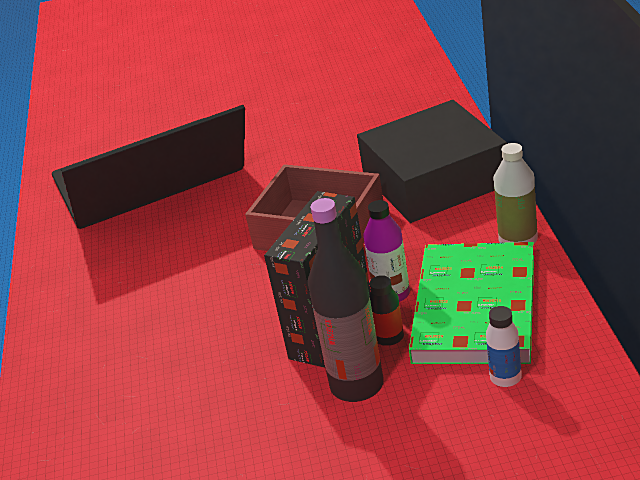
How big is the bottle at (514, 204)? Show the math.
Real size: about 15.7 cm
Edges: (511, 143), (517, 241)
Size in pixels = sqrt((517 - 511)^2 + (241 - 143)^2) = 98 px
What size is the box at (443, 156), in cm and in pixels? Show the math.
Real size: about 20.7 cm
Edges: (380, 180), (497, 136)
Size in pixels = sqrt((497 - 380)^2 + (180 - 136)^2) = 125 px
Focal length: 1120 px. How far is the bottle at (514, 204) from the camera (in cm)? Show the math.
Depth = focal length * real size / size in pixels = 1120 * 15.7 / 98 = 179.4 cm
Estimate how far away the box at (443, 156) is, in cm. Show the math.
Depth = focal length * real size / size in pixels = 1120 * 20.7 / 125 = 185.5 cm
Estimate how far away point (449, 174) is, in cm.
182.4
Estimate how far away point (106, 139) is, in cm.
224.1
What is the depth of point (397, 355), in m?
1.59
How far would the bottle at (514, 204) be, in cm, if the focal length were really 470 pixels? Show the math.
Depth = focal length * real size / size in pixels = 470 * 15.7 / 98 = 75.3 cm
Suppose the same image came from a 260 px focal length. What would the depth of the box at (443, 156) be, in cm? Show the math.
Depth = focal length * real size / size in pixels = 260 * 20.7 / 125 = 43.1 cm
